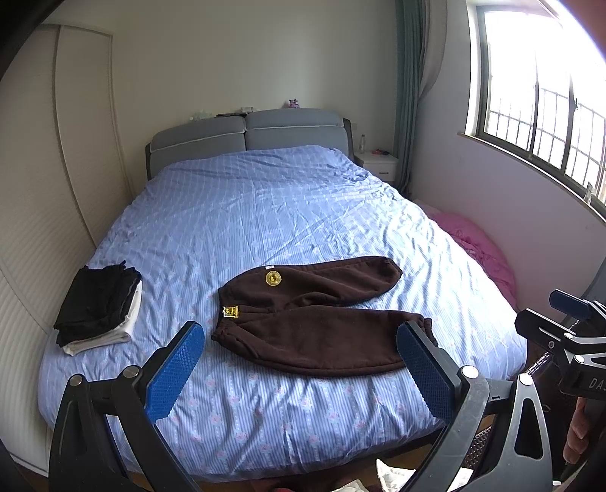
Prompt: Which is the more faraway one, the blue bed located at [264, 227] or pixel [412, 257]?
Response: the blue bed located at [264, 227]

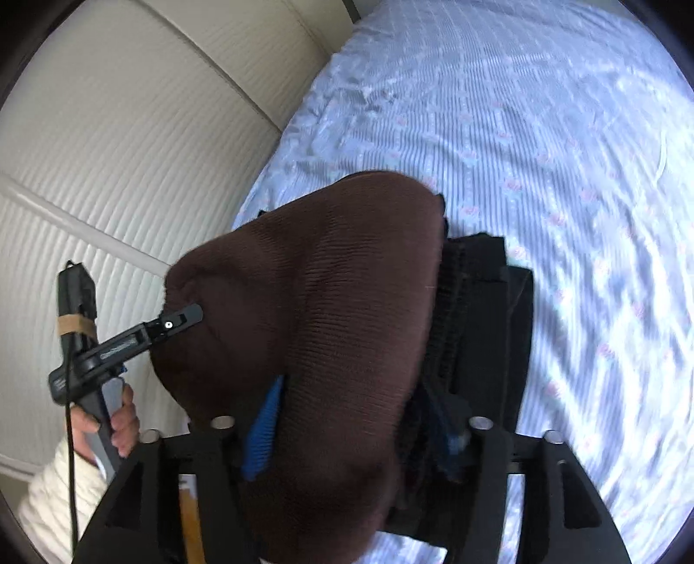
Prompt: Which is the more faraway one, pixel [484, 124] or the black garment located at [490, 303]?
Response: pixel [484, 124]

